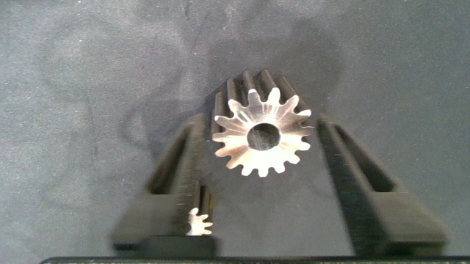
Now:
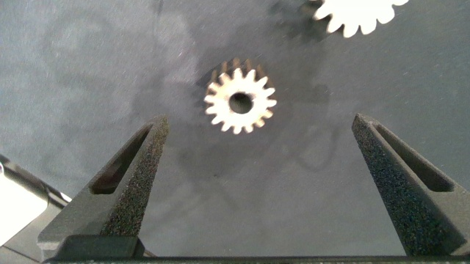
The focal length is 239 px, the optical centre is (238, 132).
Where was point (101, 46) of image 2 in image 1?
[53, 180]
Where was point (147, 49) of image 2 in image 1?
[95, 178]
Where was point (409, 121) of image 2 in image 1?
hidden
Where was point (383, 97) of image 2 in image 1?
[329, 187]
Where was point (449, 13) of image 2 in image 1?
[372, 120]
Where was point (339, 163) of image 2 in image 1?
[300, 240]
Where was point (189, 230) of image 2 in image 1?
out of view
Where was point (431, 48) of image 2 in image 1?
[364, 146]
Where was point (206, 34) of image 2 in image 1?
[145, 161]
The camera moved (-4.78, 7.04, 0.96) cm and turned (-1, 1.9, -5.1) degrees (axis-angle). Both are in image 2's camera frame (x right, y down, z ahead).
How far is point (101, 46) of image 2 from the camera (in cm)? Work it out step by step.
Match in image 1: (53, 180)
Lens distortion: small
With the camera's turn undone = (53, 180) rotated by (1, -1.9, 5.1) degrees = (37, 160)
Parallax in y = 160 - 46 = 114 px
Pixels from centre = 160 - 132 = 28 px
Depth = (focal length · move down - pixels from centre · move ahead) / parallax = (239 · 7.04 - 28 · 0.96) / 114 = (1682.56 - 26.88) / 114 = 1655.68 / 114 = 14.5 cm
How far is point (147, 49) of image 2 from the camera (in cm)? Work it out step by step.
Match in image 1: (95, 178)
Lens distortion: small
With the camera's turn undone = (95, 178) rotated by (1, -1.9, 5.1) degrees = (81, 161)
Parallax in y = 161 - 49 = 112 px
Pixels from centre = 161 - 132 = 29 px
Depth = (focal length · move down - pixels from centre · move ahead) / parallax = (239 · 7.04 - 29 · 0.96) / 112 = (1682.56 - 27.84) / 112 = 1654.72 / 112 = 14.8 cm
